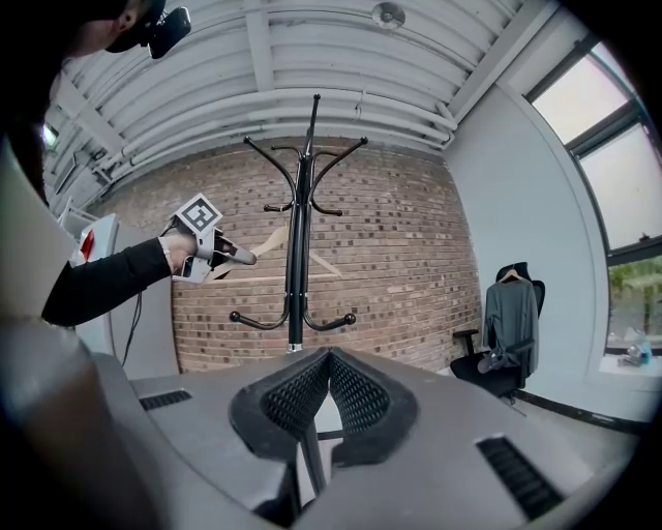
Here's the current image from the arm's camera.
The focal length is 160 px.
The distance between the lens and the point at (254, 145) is 35.4 centimeters.
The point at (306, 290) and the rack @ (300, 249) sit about 9.8 centimeters from each other.
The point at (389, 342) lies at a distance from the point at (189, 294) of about 148.0 centimeters.
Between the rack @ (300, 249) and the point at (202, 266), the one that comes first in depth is the point at (202, 266).
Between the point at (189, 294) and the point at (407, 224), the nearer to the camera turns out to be the point at (189, 294).
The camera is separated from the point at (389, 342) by 102.7 centimeters.
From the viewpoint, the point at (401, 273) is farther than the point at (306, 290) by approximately 75.9 centimeters.
